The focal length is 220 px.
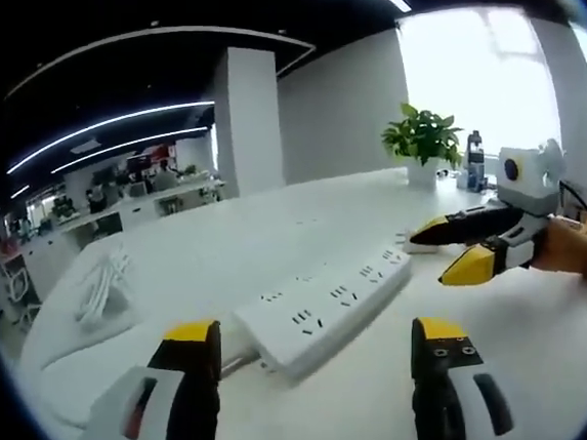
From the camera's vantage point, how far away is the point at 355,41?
202.4 centimetres

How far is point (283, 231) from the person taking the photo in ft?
1.552

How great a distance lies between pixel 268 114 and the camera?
2.736m

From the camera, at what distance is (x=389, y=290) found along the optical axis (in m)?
0.209

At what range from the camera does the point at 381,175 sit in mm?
1183

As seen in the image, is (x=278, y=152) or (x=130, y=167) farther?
(x=130, y=167)

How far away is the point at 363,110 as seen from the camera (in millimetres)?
2346

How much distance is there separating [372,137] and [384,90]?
620mm

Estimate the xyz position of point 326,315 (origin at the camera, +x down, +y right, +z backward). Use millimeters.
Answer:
(79, 26, -166)

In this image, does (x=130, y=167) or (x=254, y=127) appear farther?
(x=130, y=167)

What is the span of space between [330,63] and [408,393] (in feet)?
10.976

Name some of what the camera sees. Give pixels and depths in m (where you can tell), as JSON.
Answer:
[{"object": "potted plant", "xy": [422, 137], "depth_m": 0.705}, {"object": "white power strip", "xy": [328, 303], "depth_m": 0.178}, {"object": "bottle", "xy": [473, 158], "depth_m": 0.583}, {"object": "small white charger", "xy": [418, 248]}, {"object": "white desk", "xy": [228, 247], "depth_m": 0.420}, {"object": "coiled white cable", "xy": [101, 288]}]

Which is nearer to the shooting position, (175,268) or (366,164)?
(175,268)

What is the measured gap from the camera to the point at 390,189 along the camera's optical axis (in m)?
0.789

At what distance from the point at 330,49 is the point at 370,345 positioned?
3.390 meters

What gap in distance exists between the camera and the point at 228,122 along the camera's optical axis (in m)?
2.501

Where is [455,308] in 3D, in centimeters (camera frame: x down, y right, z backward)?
(9.2, 16.6, -16.4)

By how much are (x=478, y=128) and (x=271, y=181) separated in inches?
104.14
